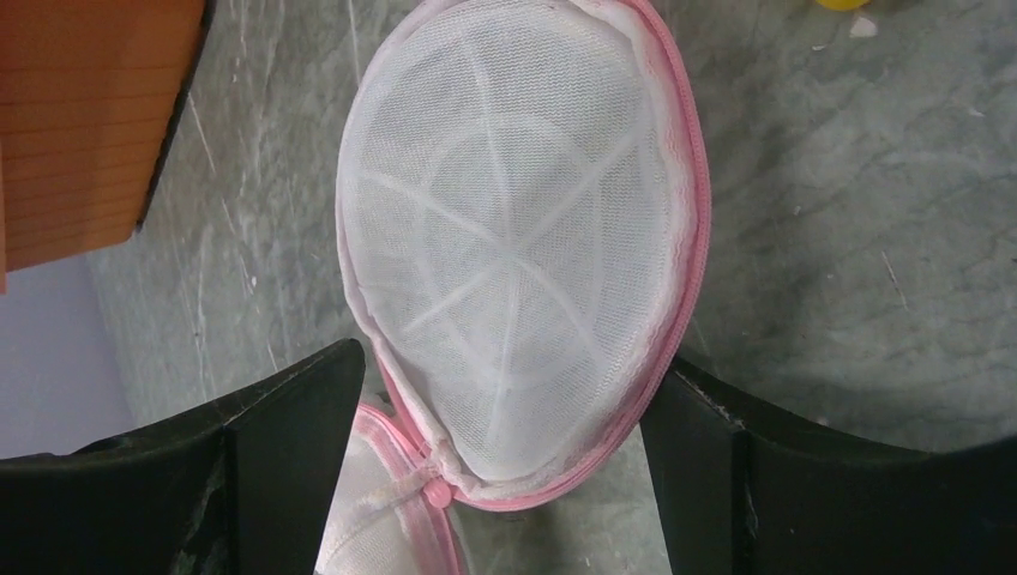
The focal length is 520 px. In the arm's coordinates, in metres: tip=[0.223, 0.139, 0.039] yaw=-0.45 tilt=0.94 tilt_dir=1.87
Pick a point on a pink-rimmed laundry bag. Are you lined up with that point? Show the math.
Pink-rimmed laundry bag: at (524, 179)
Going straight down, the gripper lands at: (565, 325)
Error right in the picture: about 0.002 m
Error up in the picture: about 0.048 m
Picture right, in the arm's axes = (cos(yaw), sin(yaw)) = (cos(-0.45), sin(-0.45)) = (0.900, -0.435)
Picture up, in the arm's axes = (-sin(yaw), cos(yaw)) = (0.435, 0.900)
Move = error right * picture right + error up * picture up = 0.002 * (0.900, -0.435) + 0.048 * (0.435, 0.900) = (0.023, 0.042) m
Goal = tip + move = (0.223, 0.139) + (0.023, 0.042) = (0.246, 0.181) m
Length of the move = sqrt(0.023^2 + 0.042^2) = 0.048 m
Lined up (within 0.02 m)? 0.048 >= 0.02, so no
